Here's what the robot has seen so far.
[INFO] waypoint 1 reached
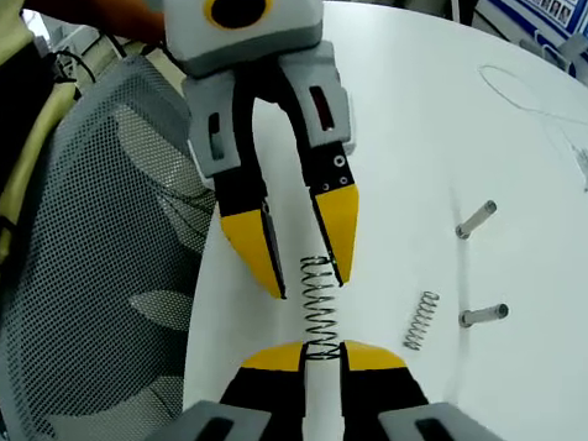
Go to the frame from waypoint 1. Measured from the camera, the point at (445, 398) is 16 cm away.
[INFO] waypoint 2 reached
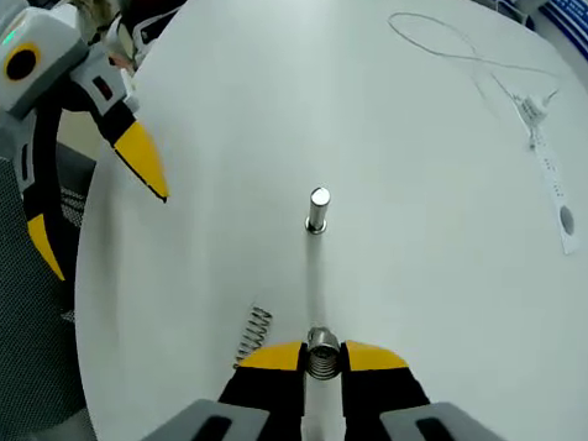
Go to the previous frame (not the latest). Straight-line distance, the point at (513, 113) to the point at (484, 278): 32 cm.
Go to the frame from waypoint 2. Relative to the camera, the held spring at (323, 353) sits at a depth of 11 cm.
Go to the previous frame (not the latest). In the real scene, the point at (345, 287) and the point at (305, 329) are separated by 5 cm, point to point.
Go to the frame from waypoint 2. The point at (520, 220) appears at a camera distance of 20 cm.
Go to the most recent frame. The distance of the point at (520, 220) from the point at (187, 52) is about 48 cm.
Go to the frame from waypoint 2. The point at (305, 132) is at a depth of 24 cm.
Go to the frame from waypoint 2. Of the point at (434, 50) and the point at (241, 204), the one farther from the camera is the point at (434, 50).
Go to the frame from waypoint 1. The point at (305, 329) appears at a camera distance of 20 cm.
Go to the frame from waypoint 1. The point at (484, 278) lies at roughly 20 cm from the camera.
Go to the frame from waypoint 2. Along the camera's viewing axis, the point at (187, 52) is 29 cm out.
